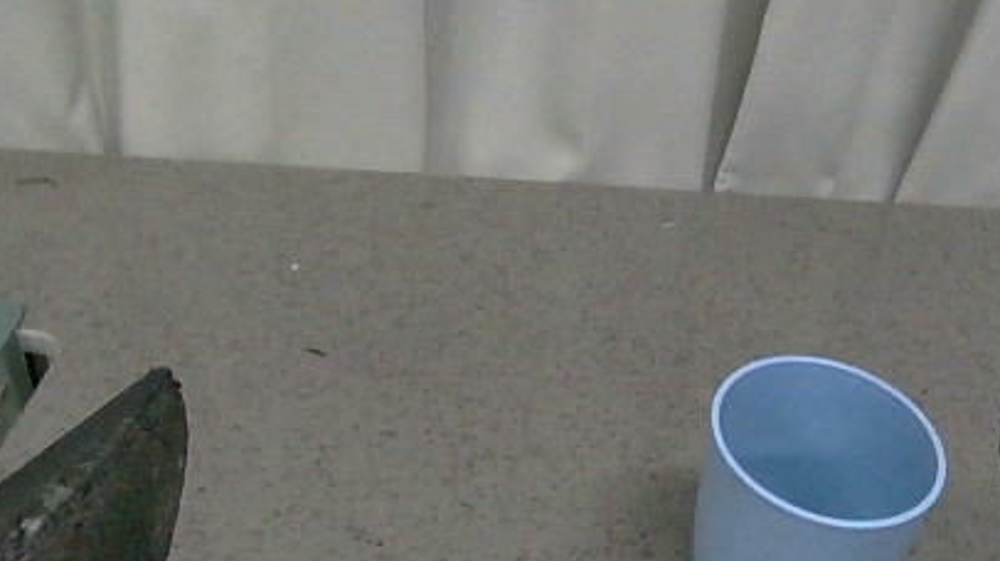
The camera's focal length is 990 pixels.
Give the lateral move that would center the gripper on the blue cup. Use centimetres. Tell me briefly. 11.9 cm right, more or less.
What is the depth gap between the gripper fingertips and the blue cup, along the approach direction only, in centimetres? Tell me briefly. Close to 20.4 cm.
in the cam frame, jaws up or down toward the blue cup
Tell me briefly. Move the hand down.
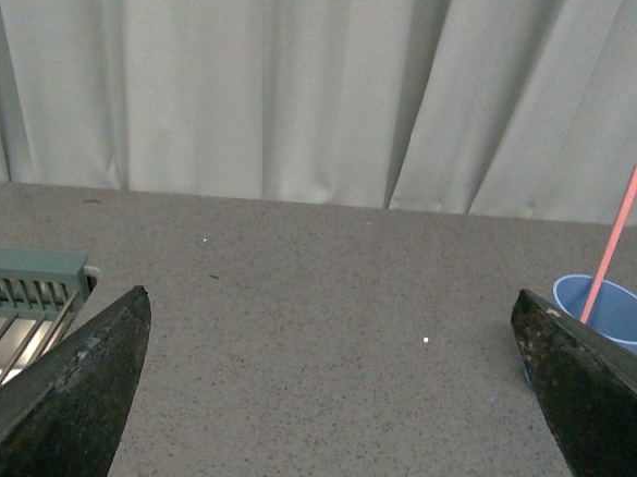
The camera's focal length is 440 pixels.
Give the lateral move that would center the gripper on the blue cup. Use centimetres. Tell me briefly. 28.9 cm right, more or less.
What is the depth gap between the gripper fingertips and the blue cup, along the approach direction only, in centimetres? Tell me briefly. Close to 22.0 cm.
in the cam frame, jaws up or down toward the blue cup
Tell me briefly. Move the hand down.
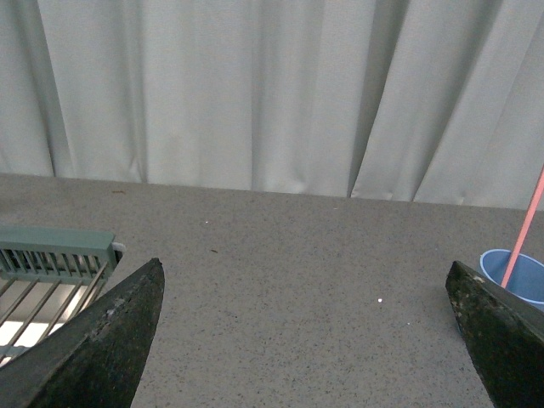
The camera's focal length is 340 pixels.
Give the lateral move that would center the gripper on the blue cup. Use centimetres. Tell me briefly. 28.9 cm right, more or less.
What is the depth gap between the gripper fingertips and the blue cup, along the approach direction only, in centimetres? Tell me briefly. Close to 21.8 cm.
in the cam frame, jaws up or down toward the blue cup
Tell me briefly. Move the hand down.
